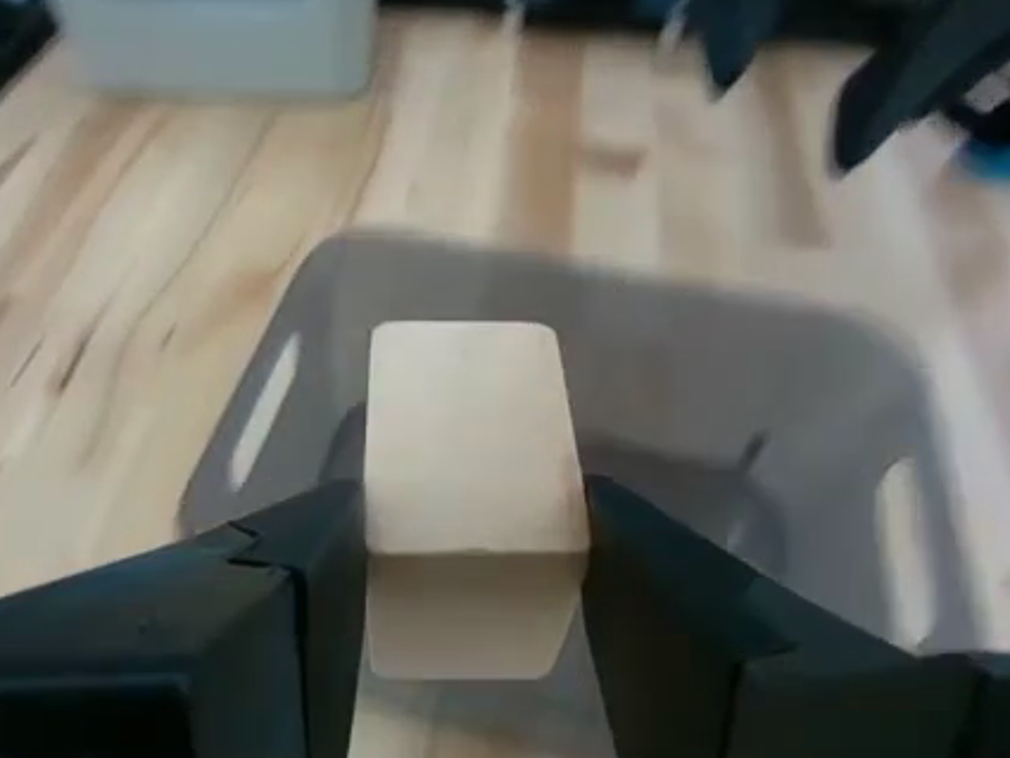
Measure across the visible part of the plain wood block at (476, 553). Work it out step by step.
Physical size: about 5.6 cm
Edges: (476, 321), (476, 680)
Size in pixels = 680 - 321 = 359 px
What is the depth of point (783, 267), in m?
0.38
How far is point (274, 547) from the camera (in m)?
0.08
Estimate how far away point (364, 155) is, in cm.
43.7
